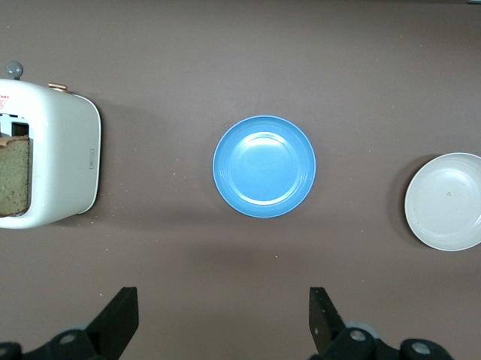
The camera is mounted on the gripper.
**Question:** Compared with 0.1 metres, is the blue plate at (264, 166) wider?
a) No b) Yes
**Answer:** b

**Question:** Going by the photo, to move the beige plate at (445, 200) to where the blue plate at (264, 166) is, would you go right or left?
a) left b) right
**Answer:** a

